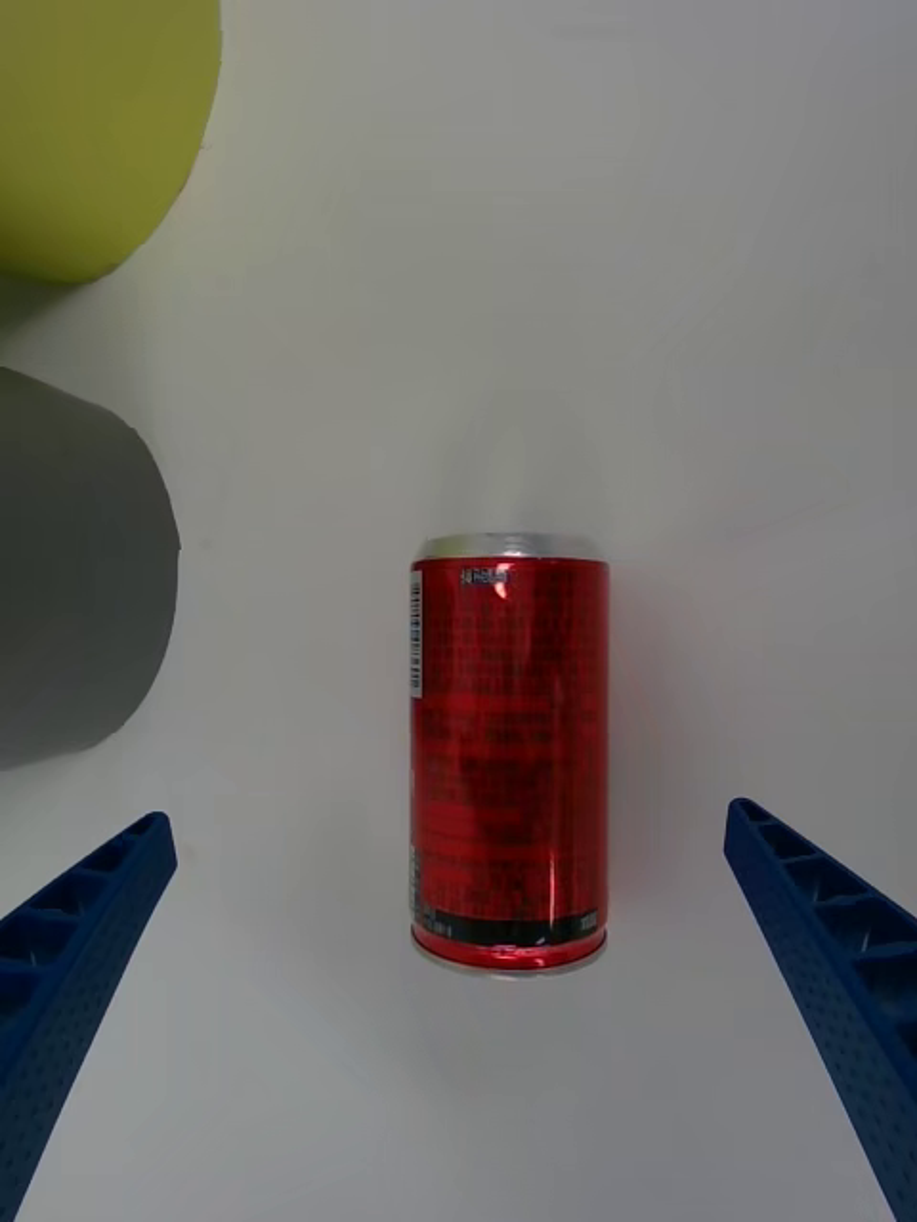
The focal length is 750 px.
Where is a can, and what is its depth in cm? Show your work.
Location: (507, 751)
Edge pixels: (509, 535), (509, 970)
Size in the image = 970 - 535 = 435 px
Physical size ≈ 10.1 cm
Distance from the camera = focal length · physical size / size in the image = 750 · 10.1 / 435 = 17.4 cm
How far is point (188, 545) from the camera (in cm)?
29.4
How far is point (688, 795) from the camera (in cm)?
19.9
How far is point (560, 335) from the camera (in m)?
0.22
